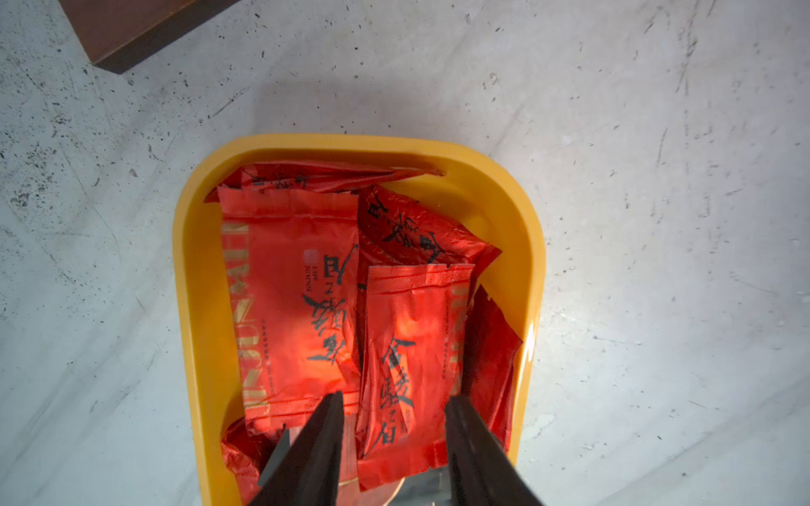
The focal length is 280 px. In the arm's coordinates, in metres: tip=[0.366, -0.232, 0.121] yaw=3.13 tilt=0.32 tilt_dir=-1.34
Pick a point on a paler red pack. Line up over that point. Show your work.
Paler red pack: at (417, 296)
Where the gripper would land: (404, 355)
Offset right in the image: about 0.006 m
Offset up in the image: about 0.024 m
Image right, in the arm's axes = (cos(yaw), sin(yaw)) = (cos(3.13), sin(3.13)) = (-1.000, 0.012)
Image up, in the arm's axes = (-sin(yaw), cos(yaw)) = (-0.012, -1.000)
Move = offset right * image right + offset up * image up = 0.006 * (-1.000, 0.012) + 0.024 * (-0.012, -1.000) = (-0.006, -0.024) m
Goal = tip + move = (0.366, -0.232) + (-0.006, -0.024) = (0.360, -0.256) m
Distance to move = sqrt((-0.006)^2 + (-0.024)^2) = 0.025 m
Lined up already (within 0.02 m)? 0.025 >= 0.02, so no
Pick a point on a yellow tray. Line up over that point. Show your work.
Yellow tray: at (513, 224)
Where the gripper would land: (404, 355)
Offset right in the image: about 0.047 m
Offset up in the image: about 0.055 m
Image right, in the arm's axes = (cos(yaw), sin(yaw)) = (cos(3.13), sin(3.13)) = (-1.000, 0.012)
Image up, in the arm's axes = (-sin(yaw), cos(yaw)) = (-0.012, -1.000)
Move = offset right * image right + offset up * image up = 0.047 * (-1.000, 0.012) + 0.055 * (-0.012, -1.000) = (-0.048, -0.054) m
Goal = tip + move = (0.366, -0.232) + (-0.048, -0.054) = (0.318, -0.286) m
Distance to move = sqrt((-0.048)^2 + (-0.054)^2) = 0.072 m
Lined up already (within 0.02 m)? 0.072 >= 0.02, so no
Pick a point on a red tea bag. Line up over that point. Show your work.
Red tea bag: at (493, 343)
Where the gripper would land: (404, 355)
Offset right in the image: about 0.043 m
Offset up in the image: about 0.000 m
Image right, in the arm's axes = (cos(yaw), sin(yaw)) = (cos(3.13), sin(3.13)) = (-1.000, 0.012)
Image up, in the arm's axes = (-sin(yaw), cos(yaw)) = (-0.012, -1.000)
Move = offset right * image right + offset up * image up = 0.043 * (-1.000, 0.012) + 0.000 * (-0.012, -1.000) = (-0.043, 0.001) m
Goal = tip + move = (0.366, -0.232) + (-0.043, 0.001) = (0.323, -0.231) m
Distance to move = sqrt((-0.043)^2 + 0.001^2) = 0.043 m
Lined up already (within 0.02 m)? 0.043 >= 0.02, so no
